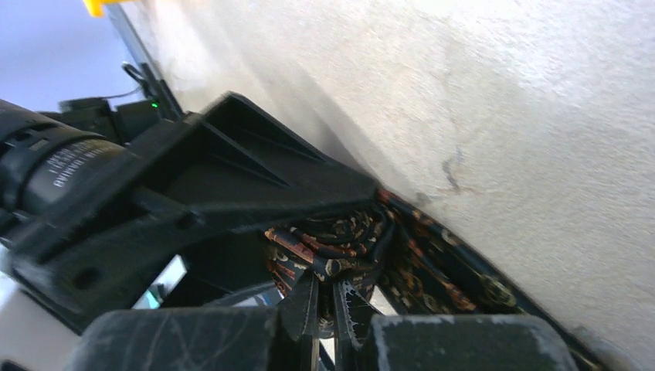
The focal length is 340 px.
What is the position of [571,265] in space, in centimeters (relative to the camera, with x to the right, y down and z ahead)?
(7.0, 2.2, 9.7)

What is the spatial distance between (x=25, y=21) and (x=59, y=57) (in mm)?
76

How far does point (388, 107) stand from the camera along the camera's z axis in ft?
0.445

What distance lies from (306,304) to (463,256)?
6.5 cm

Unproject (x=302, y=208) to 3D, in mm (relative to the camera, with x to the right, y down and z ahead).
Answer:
(-12, 7, 135)

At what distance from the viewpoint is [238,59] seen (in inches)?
9.58

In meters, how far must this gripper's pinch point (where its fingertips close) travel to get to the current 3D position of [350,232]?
0.020

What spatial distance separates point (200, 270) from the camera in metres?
0.175

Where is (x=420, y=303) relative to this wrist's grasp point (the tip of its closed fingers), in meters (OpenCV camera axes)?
(0.041, 0.015, 0.003)

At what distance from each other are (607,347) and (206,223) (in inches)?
5.25

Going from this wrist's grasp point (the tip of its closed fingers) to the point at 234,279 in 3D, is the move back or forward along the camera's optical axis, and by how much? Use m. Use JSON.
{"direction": "forward", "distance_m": 0.028}

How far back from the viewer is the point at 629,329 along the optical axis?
9.1 cm

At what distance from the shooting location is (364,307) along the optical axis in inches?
3.59

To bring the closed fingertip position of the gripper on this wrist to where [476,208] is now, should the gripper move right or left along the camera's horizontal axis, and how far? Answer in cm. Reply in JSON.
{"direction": "right", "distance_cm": 5.3}

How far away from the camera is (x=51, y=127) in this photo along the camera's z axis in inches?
6.33

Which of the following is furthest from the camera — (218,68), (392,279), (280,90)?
(218,68)

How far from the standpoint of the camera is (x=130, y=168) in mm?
118

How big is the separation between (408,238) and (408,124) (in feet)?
0.162

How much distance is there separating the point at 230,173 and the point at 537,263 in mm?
119

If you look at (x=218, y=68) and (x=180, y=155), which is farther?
(x=218, y=68)

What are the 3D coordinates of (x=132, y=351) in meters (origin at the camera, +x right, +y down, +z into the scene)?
(-0.018, 0.015, 0.030)

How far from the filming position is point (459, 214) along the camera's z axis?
125 mm

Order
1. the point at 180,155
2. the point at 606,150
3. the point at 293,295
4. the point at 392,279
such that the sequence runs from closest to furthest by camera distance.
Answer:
the point at 606,150
the point at 293,295
the point at 180,155
the point at 392,279

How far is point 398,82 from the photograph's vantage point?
127 millimetres

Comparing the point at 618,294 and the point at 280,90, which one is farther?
the point at 280,90

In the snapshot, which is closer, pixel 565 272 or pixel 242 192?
pixel 565 272

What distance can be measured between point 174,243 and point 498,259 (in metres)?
0.115
